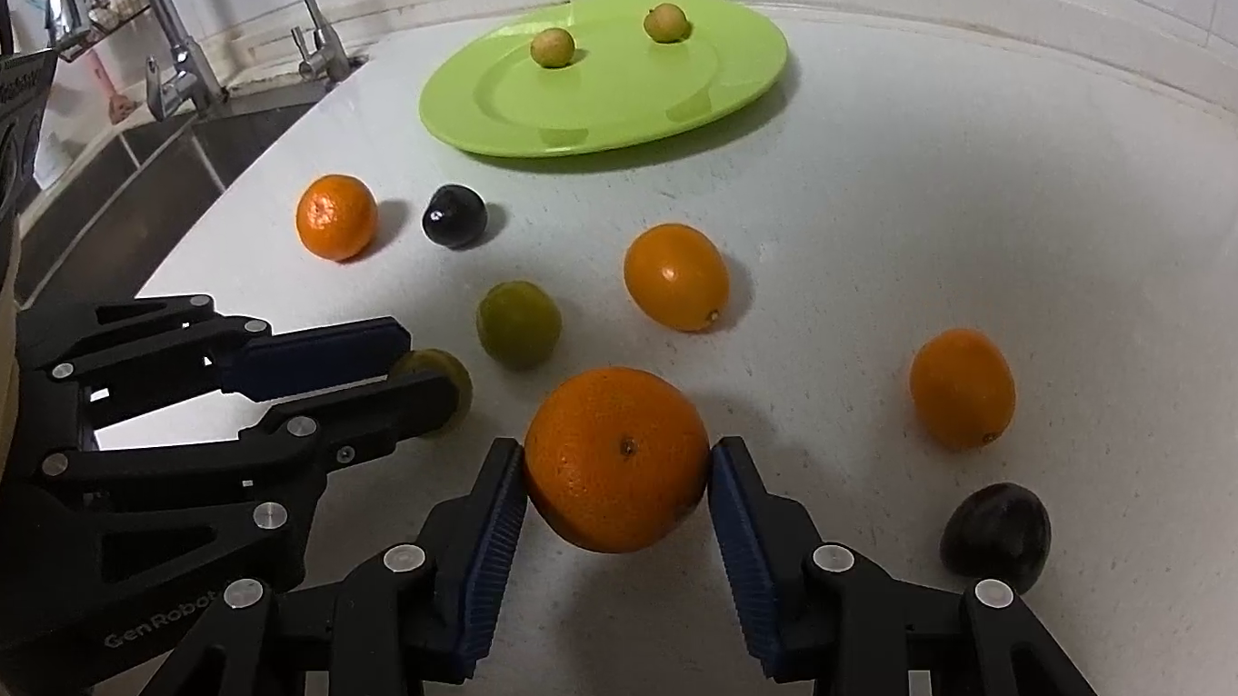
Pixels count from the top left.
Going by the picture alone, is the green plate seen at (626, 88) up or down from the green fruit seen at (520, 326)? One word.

up

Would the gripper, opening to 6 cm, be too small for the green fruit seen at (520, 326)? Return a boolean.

False

